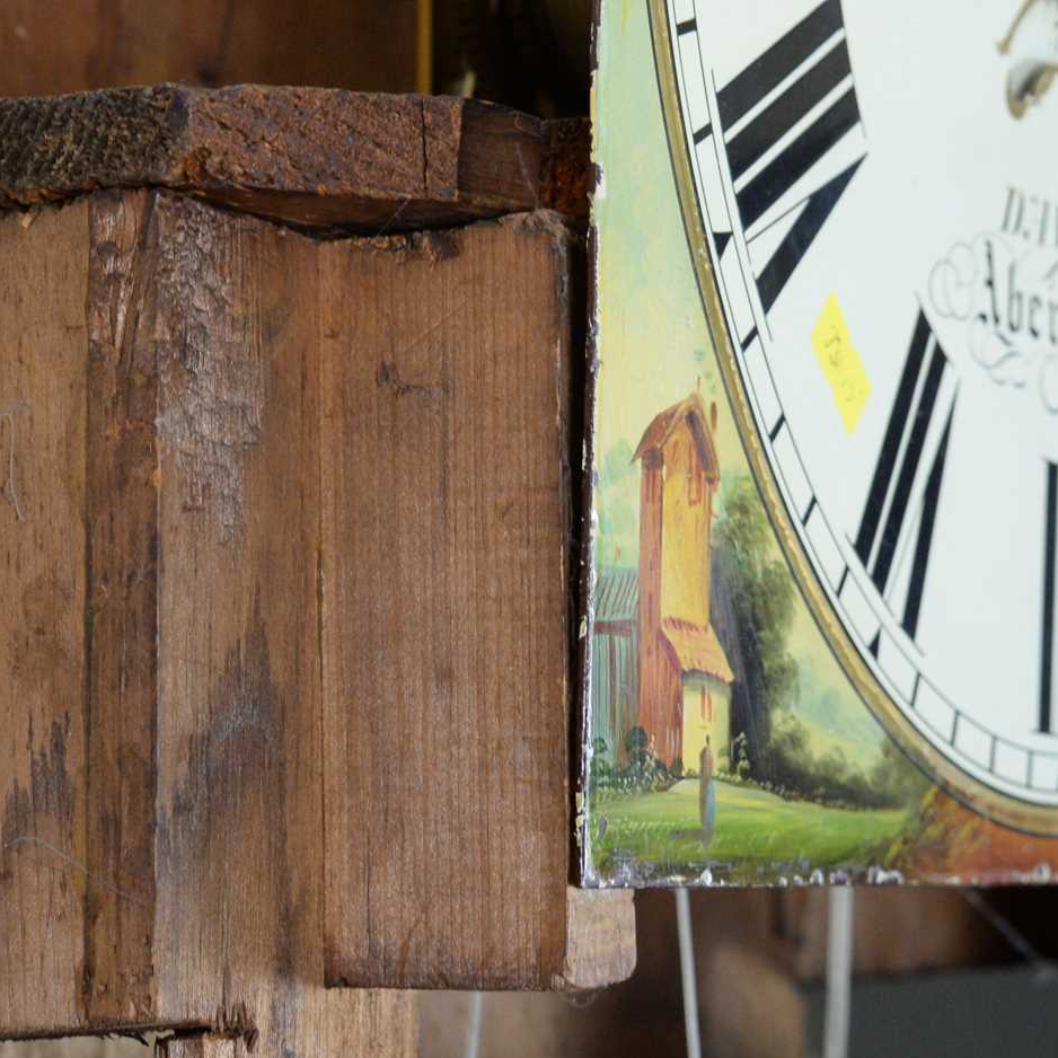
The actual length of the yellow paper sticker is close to 2.4 cm.
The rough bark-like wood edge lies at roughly 52.9 cm from the camera.
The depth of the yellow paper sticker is 59.4 cm.
